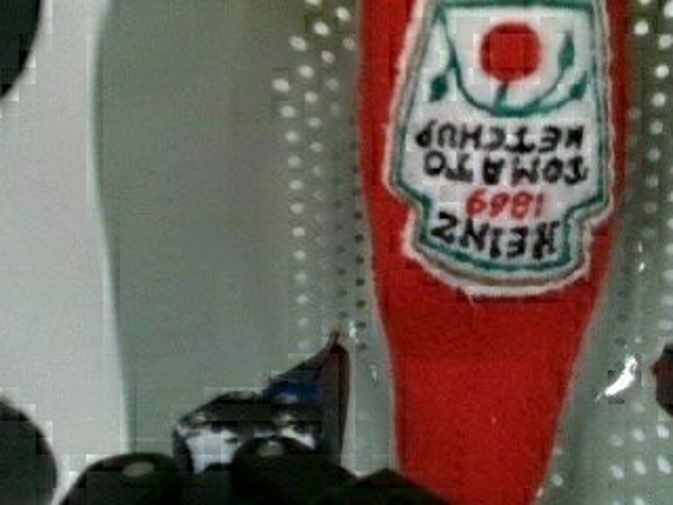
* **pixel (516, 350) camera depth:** 0.163 metres
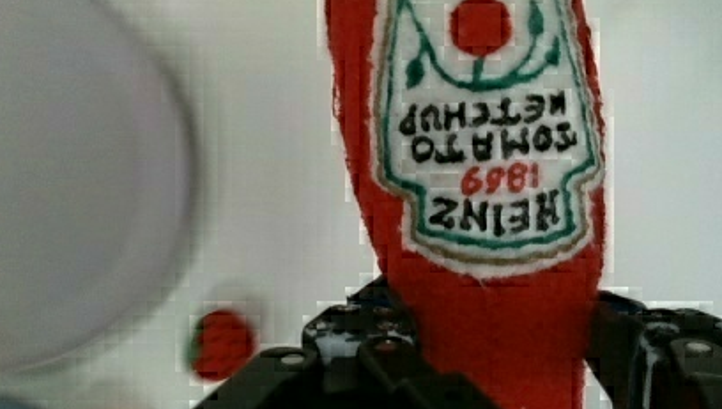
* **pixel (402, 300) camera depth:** 0.140 metres
